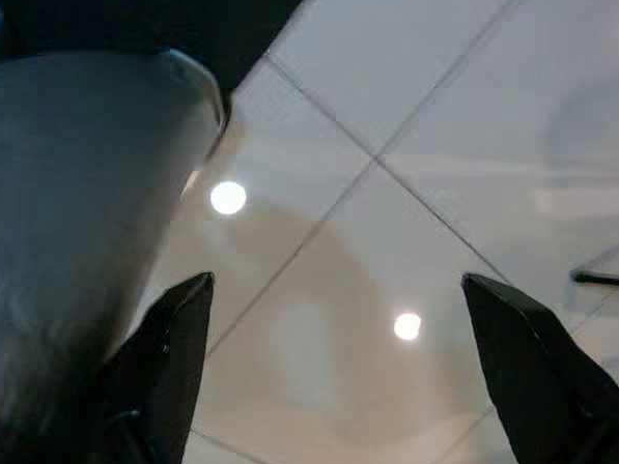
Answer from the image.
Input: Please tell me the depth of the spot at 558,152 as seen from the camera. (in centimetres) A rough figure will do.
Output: 80 centimeters
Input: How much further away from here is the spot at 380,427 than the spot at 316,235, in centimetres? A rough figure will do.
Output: 15 centimeters
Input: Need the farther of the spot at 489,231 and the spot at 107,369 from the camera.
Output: The spot at 489,231
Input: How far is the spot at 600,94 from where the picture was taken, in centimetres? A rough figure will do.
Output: 80 centimeters
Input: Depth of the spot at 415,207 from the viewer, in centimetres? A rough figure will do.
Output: 70 centimeters
